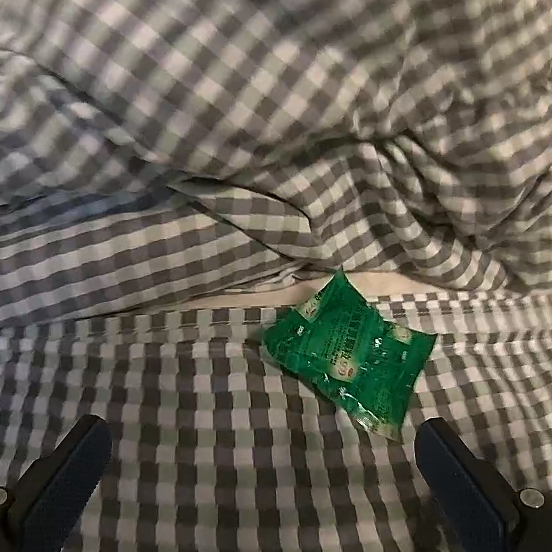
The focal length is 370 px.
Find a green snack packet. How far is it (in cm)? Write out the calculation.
Pixel: (364, 359)
Edge pixels: (325, 395), (380, 315)
Span in pixels = √((380 − 325)² + (395 − 315)²) = 97 px
Physical span ≈ 5.2 cm
Depth = focal length × physical span / span in pixels = 370 × 5.2 / 97 = 19.8 cm
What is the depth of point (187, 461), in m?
0.165
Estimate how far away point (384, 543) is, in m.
0.140
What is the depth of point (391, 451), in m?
0.171
